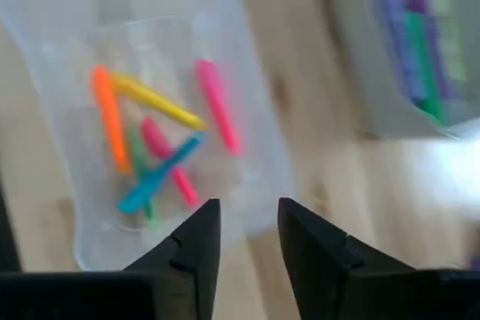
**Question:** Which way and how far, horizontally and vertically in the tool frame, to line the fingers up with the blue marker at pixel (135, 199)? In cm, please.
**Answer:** left: 8.0 centimetres; down: 5.2 centimetres

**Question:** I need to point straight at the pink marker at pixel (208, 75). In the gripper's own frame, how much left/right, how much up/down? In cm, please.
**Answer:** left: 2.5 centimetres; up: 3.7 centimetres

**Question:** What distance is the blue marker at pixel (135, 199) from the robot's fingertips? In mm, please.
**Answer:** 143 millimetres

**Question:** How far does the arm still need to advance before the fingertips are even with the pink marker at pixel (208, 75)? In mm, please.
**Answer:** 175 millimetres

